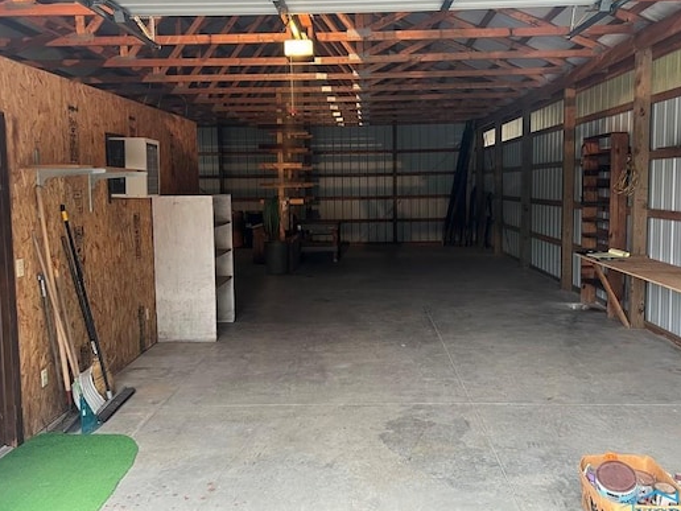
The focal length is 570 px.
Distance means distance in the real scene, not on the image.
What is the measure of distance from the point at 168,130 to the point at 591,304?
5873mm

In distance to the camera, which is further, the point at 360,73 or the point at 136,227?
the point at 360,73

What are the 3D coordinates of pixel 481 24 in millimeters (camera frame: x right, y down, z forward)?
(1852, -3042, 7327)

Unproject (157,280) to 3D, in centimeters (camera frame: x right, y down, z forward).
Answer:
(-201, 27, 628)

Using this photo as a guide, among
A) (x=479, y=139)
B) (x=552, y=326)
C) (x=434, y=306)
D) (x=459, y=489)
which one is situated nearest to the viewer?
(x=459, y=489)

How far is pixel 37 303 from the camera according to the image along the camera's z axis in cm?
397

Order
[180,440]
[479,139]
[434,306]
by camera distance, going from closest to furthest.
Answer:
1. [180,440]
2. [434,306]
3. [479,139]

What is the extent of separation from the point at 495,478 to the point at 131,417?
2.61m

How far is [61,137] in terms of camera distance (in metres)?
4.37

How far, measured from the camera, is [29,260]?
3882mm

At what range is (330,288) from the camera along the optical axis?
940 centimetres

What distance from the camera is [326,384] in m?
4.83

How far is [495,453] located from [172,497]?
1898 mm

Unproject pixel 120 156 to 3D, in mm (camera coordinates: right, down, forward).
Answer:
(-2047, -926, 5279)

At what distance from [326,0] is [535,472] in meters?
3.10

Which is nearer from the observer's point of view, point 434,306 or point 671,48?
point 671,48

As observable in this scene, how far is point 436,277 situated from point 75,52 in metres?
6.69

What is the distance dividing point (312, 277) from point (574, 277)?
4.51m

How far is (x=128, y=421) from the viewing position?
13.6 ft

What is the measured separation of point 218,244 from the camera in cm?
711

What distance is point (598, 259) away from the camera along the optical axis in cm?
612

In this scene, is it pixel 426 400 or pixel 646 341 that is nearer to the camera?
pixel 426 400

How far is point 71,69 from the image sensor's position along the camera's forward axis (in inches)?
270
